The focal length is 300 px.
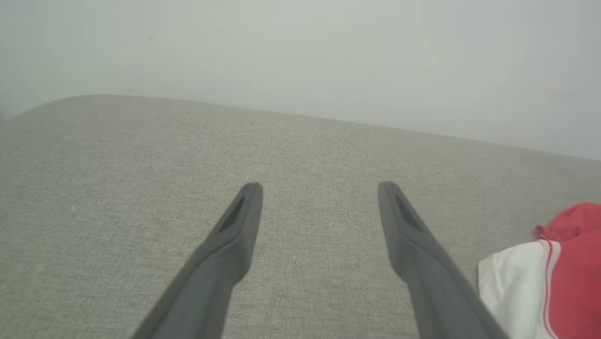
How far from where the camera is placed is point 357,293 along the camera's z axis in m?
0.199

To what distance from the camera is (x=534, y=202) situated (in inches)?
11.89

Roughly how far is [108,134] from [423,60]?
522mm

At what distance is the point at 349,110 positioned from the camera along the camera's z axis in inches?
24.19

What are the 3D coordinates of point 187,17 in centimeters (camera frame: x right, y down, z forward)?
(-20.2, -27.3, 54.3)

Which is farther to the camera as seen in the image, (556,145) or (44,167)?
(556,145)

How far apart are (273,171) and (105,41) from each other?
500mm

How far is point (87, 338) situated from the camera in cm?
17.0

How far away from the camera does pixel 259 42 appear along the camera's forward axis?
1.824ft

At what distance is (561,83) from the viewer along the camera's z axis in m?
0.544

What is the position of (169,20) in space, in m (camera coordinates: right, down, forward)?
(-0.237, -0.269, 0.549)

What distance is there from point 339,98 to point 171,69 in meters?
0.336

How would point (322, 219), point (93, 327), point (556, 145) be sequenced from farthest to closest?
point (556, 145), point (322, 219), point (93, 327)

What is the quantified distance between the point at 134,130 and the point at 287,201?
0.689ft

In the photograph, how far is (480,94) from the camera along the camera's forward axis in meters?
0.572

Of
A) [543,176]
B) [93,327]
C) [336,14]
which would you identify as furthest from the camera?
[336,14]

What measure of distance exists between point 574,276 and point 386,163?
0.199 meters

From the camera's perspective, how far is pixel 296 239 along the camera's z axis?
0.762 feet

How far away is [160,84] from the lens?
618mm

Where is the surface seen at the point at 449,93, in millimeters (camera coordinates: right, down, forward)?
(306, -157, 578)

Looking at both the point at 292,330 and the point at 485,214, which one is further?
the point at 485,214

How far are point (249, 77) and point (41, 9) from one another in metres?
0.390

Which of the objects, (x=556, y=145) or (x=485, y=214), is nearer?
(x=485, y=214)
